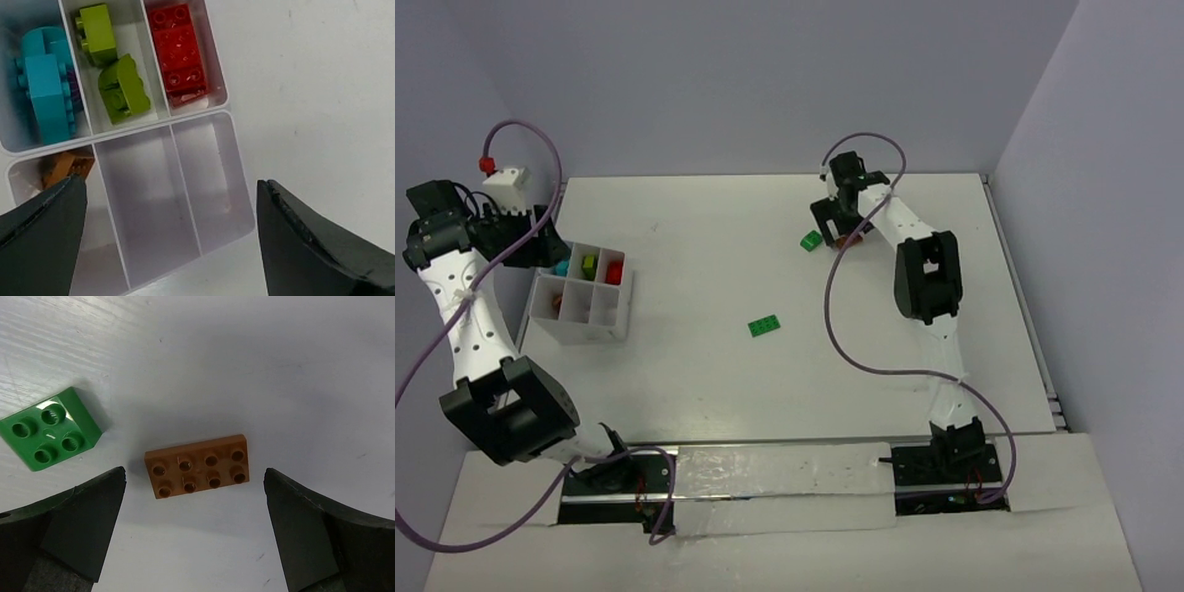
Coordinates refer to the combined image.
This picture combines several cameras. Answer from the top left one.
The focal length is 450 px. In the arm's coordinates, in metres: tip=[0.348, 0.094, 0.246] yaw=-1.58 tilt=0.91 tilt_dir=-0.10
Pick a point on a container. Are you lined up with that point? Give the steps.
Container: pixel (212, 182)
Spot straight below the gripper: (148, 159)
Offset right in the image: about 0.056 m
Offset up in the image: about -0.020 m
Image right, in the arm's axes = (cos(yaw), sin(yaw)) = (cos(-1.58), sin(-1.58)) = (-0.009, -1.000)
Image up, in the arm's axes = (-sin(yaw), cos(yaw)) = (1.000, -0.009)
Move = offset right * image right + offset up * image up = 0.056 * (-0.009, -1.000) + (-0.020) * (1.000, -0.009) = (-0.021, -0.056) m
Target = tip + move = (0.348, 0.094) + (-0.021, -0.056) = (0.327, 0.038) m
Distance to move = sqrt((-0.021)^2 + (-0.056)^2) = 0.060 m
Lined up (within 0.02 m)? 0.060 >= 0.02, so no
